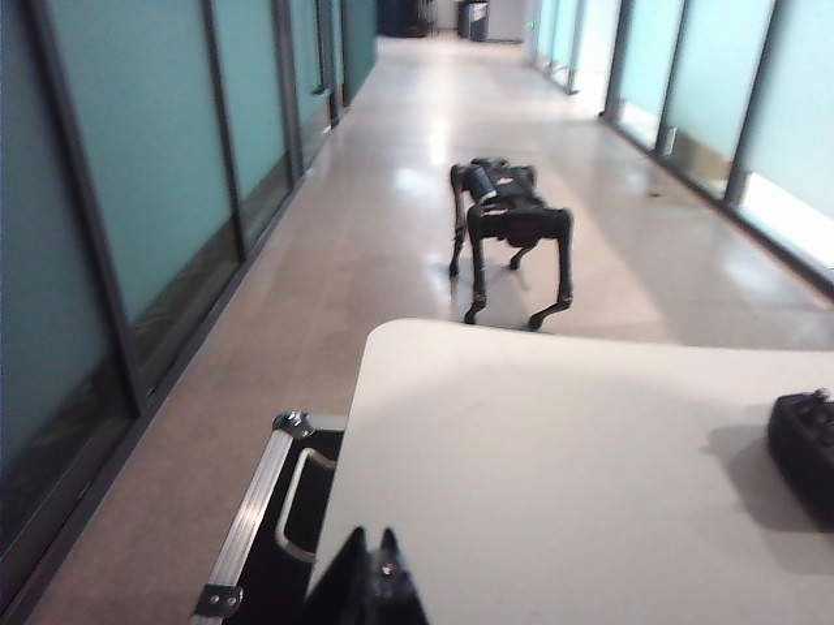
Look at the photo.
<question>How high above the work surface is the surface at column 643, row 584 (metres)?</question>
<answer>It's 0.000 m up.</answer>
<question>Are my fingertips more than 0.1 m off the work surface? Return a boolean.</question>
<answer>true</answer>
